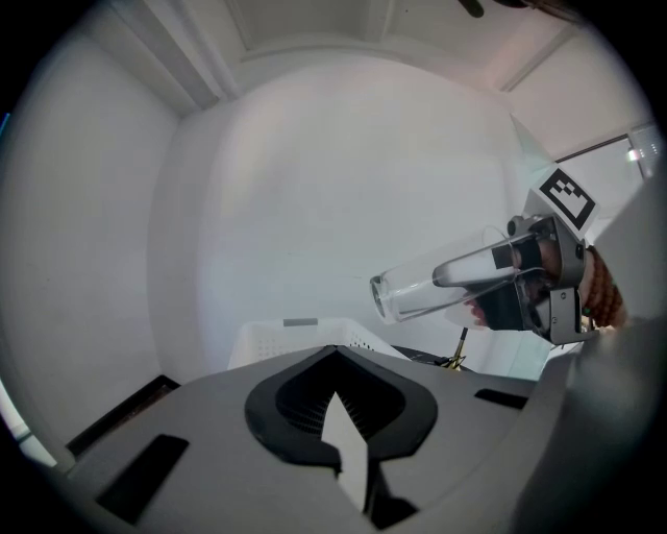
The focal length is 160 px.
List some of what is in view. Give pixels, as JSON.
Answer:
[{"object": "clear cup", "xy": [433, 290]}]

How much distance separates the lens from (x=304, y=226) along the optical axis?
2.040 feet

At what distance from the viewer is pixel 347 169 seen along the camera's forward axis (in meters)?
0.60

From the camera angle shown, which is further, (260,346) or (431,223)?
(431,223)

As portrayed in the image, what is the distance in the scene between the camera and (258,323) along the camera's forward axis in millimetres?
303

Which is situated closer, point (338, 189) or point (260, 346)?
point (260, 346)

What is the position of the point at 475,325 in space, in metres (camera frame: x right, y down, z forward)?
(0.428, 0.177, 0.363)

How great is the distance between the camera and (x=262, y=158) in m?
0.60

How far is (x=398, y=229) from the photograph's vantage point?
0.62 metres

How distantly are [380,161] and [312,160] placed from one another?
0.30m

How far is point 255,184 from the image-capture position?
2.014 ft

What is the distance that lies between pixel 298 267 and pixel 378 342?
445 millimetres

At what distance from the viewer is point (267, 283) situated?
63.9 centimetres

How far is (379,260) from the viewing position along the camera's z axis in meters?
0.62

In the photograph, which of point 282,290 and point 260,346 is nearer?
point 260,346

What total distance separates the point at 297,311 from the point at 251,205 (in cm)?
50.1

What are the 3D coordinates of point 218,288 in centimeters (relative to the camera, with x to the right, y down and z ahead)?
(-54.5, 9.9, 64.7)

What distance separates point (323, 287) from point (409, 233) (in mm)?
423
